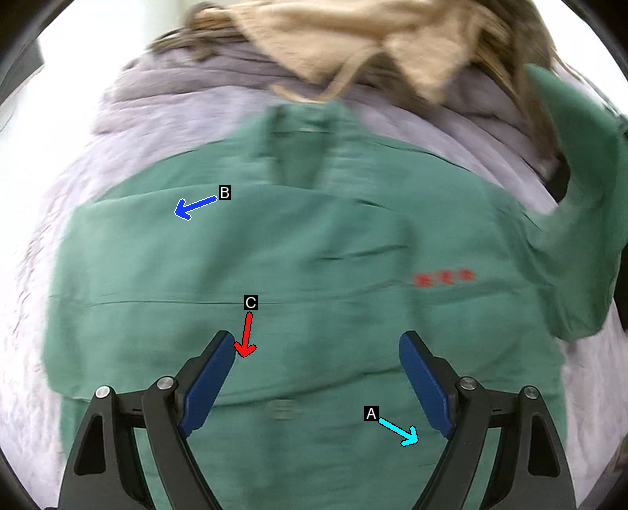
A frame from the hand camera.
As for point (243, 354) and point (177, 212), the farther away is point (177, 212).
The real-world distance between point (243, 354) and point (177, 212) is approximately 131 millimetres.
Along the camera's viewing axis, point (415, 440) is 122 millimetres out.
